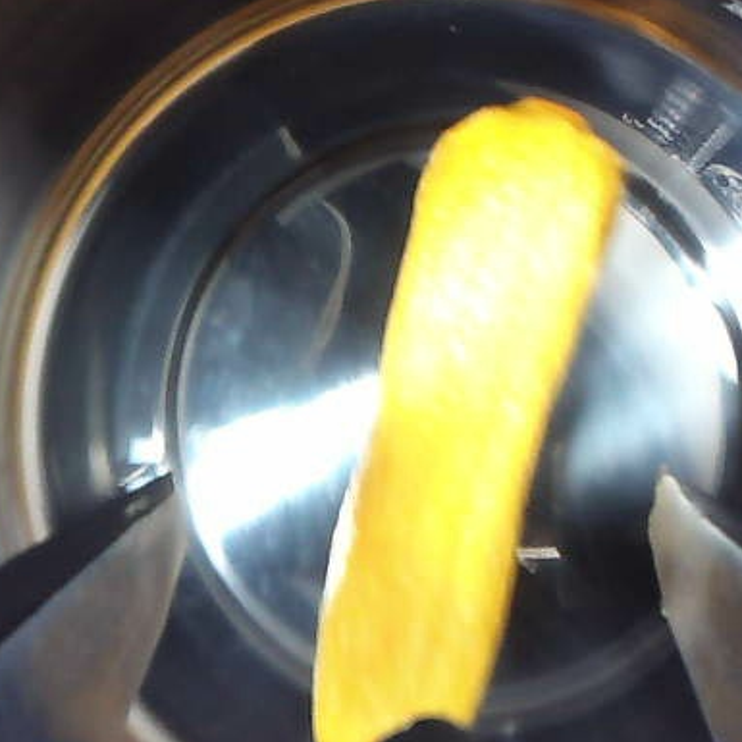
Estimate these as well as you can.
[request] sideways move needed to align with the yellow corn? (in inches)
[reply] Right by 0.4 inches
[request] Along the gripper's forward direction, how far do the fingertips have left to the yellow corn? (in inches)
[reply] 0.7 inches
